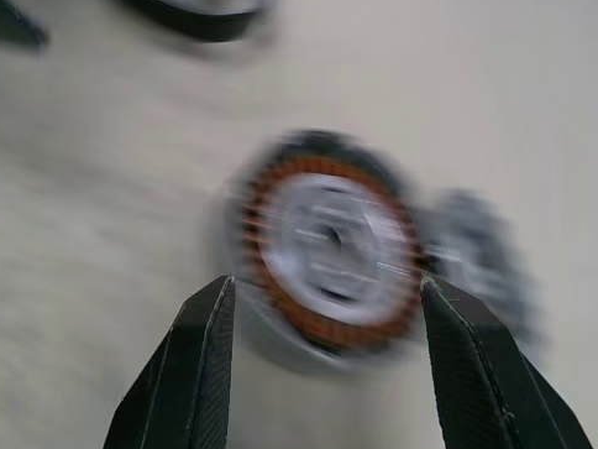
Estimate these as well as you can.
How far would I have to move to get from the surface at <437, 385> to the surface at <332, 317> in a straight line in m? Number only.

0.047

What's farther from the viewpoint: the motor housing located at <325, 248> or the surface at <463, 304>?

motor housing located at <325, 248>

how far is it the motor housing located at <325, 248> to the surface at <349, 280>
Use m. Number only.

0.012

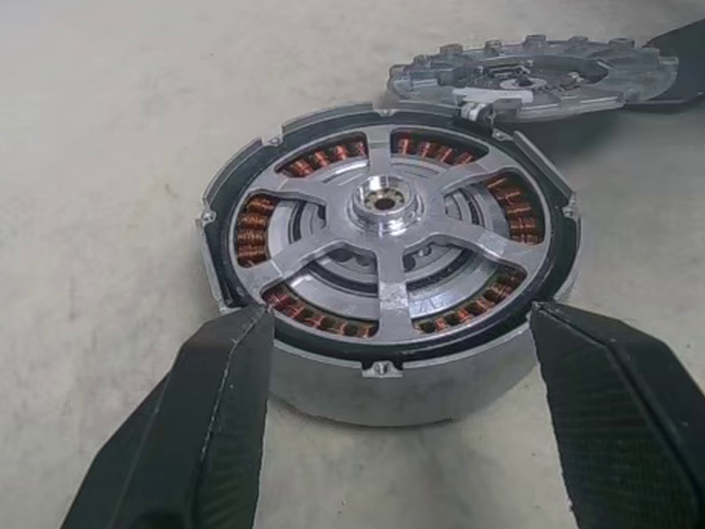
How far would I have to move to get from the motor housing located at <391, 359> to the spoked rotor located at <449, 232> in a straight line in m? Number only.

0.035

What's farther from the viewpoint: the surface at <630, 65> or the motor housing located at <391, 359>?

surface at <630, 65>

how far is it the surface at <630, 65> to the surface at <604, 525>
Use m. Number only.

0.135

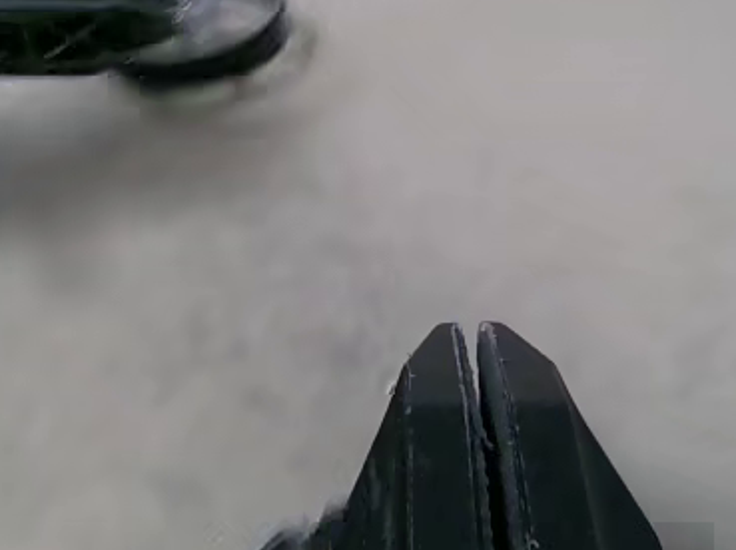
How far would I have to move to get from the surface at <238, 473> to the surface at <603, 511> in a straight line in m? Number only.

0.134

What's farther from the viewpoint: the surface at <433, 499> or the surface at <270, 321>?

surface at <270, 321>

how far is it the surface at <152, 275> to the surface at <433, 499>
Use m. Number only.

0.185

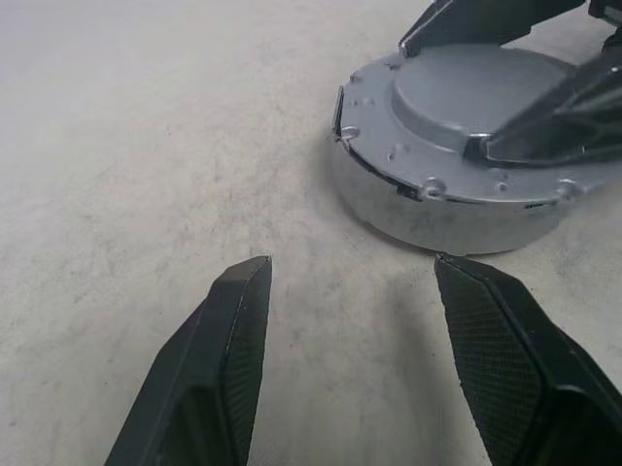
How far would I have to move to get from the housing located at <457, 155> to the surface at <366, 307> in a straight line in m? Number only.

0.052

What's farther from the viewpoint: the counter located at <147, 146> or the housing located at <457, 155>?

counter

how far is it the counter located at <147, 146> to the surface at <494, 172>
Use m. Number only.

0.144

